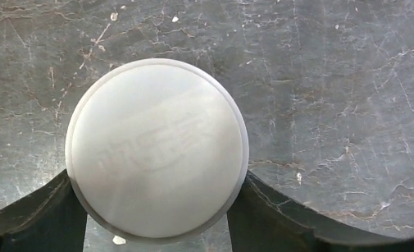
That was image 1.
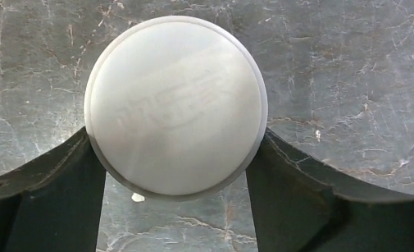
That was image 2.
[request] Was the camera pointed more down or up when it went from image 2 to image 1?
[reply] up
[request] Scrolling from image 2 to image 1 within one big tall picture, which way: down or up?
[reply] up
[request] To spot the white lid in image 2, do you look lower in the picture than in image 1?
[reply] no
